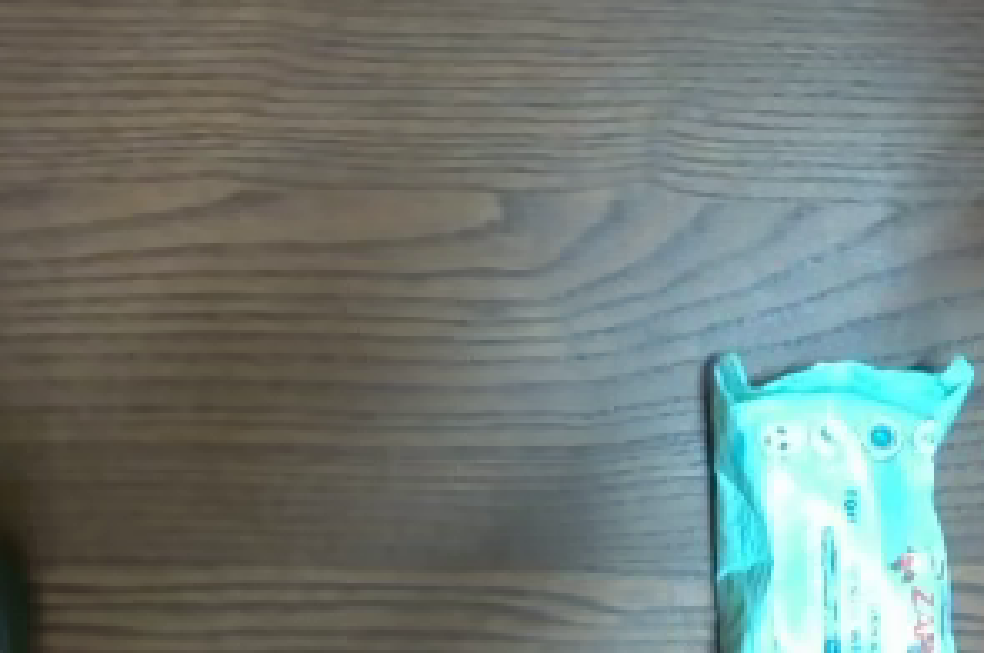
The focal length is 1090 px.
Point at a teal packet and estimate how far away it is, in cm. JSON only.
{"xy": [832, 544], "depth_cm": 33.3}
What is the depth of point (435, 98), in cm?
35.0
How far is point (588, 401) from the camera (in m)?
0.353
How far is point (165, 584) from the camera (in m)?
0.351
